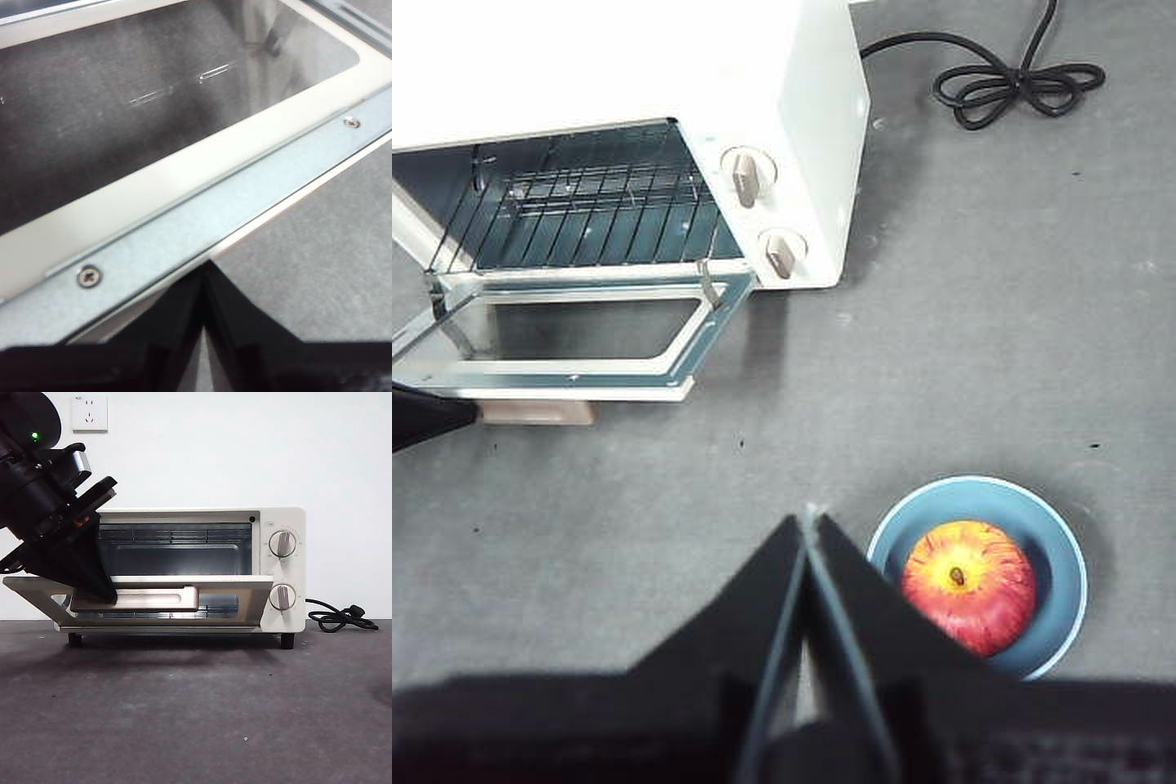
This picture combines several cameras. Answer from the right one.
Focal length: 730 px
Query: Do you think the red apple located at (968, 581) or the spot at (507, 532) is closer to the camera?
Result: The red apple located at (968, 581)
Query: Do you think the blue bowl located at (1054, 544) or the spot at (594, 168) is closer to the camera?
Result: The blue bowl located at (1054, 544)
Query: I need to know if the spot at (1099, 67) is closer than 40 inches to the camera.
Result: Yes
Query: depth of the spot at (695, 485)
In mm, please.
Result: 551 millimetres
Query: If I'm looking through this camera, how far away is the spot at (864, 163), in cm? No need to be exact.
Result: 67 centimetres
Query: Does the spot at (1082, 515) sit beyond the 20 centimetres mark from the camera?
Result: Yes
